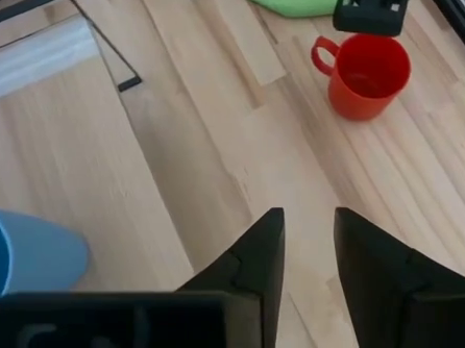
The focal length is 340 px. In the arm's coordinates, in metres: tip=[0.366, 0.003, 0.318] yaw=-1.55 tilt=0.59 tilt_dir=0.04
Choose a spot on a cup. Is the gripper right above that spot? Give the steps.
Cup: at (17, 254)
Going straight down, the gripper lands at: (296, 235)
Gap right in the image ≈ -0.166 m
Gap up in the image ≈ -0.015 m
Image right, in the arm's axes = (cos(yaw), sin(yaw)) = (cos(-1.55), sin(-1.55)) = (0.021, -1.000)
Image up, in the arm's axes = (-sin(yaw), cos(yaw)) = (1.000, 0.021)
Move = gap right · image right + gap up · image up = -0.166 · (0.021, -1.000) + (-0.015) · (1.000, 0.021) = (-0.018, 0.166) m
New position = tip + move = (0.366, 0.003) + (-0.018, 0.166) = (0.348, 0.169) m
Length of the move = √((-0.018)² + 0.166²) = 0.167 m
Lined up (within 0.02 m)? 0.167 ≥ 0.02, so no
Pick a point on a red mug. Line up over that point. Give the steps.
Red mug: at (369, 71)
Going straight down, the gripper lands at: (296, 235)
Gap right in the image ≈ 0.098 m
Gap up in the image ≈ 0.214 m
Image right, in the arm's axes = (cos(yaw), sin(yaw)) = (cos(-1.55), sin(-1.55)) = (0.021, -1.000)
Image up, in the arm's axes = (-sin(yaw), cos(yaw)) = (1.000, 0.021)
Move = gap right · image right + gap up · image up = 0.098 · (0.021, -1.000) + 0.214 · (1.000, 0.021) = (0.216, -0.094) m
New position = tip + move = (0.366, 0.003) + (0.216, -0.094) = (0.582, -0.091) m
Length of the move = √(0.216² + (-0.094)²) = 0.236 m
Lined up to begin with (within 0.02 m)? 0.236 ≥ 0.02, so no
